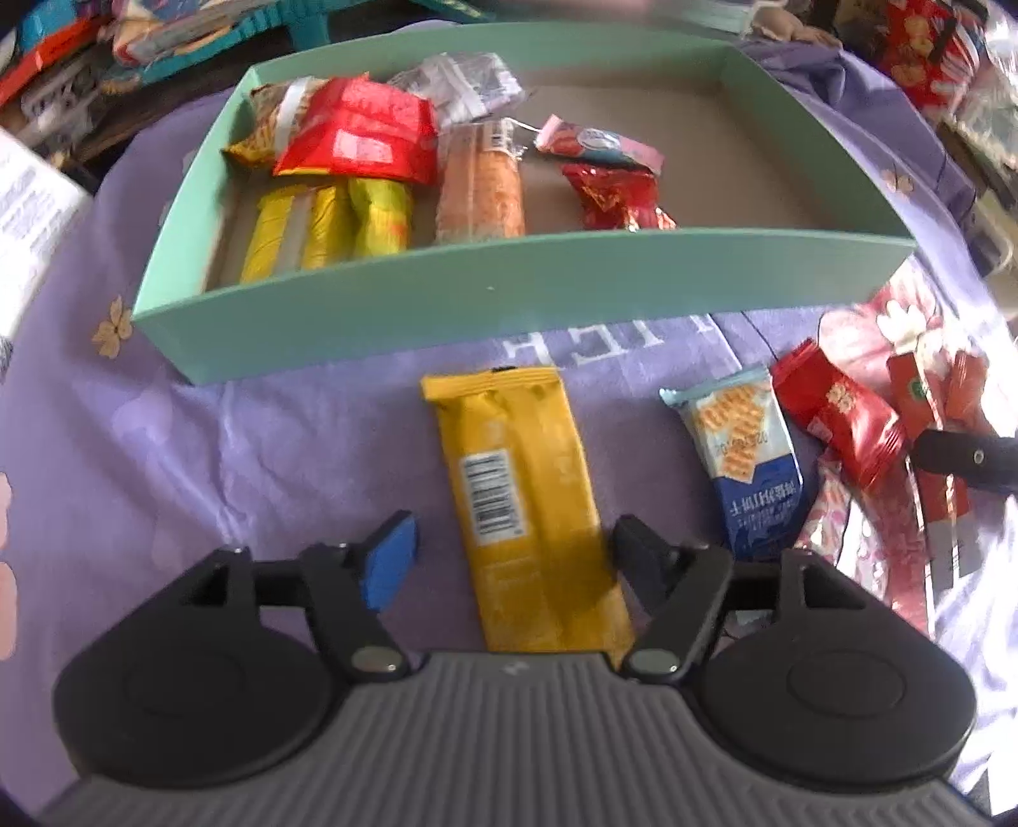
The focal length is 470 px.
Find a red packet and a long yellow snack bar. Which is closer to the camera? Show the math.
Red packet: at (825, 400), depth ~ 17.5 cm
Long yellow snack bar: at (546, 587), depth ~ 14.4 cm
Depths: 14.4 < 17.5
Closer: long yellow snack bar
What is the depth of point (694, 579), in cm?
8.4
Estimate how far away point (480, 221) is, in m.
0.187
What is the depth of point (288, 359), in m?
0.184
